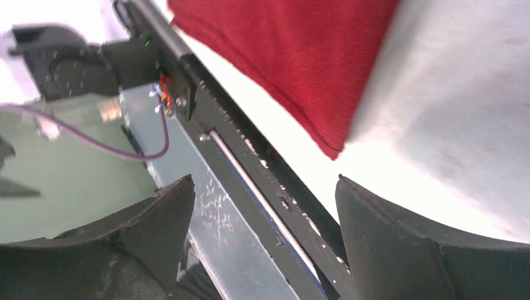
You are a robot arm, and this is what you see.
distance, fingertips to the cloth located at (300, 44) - 9 centimetres
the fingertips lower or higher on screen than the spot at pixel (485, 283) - higher
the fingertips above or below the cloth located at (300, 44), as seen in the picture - below
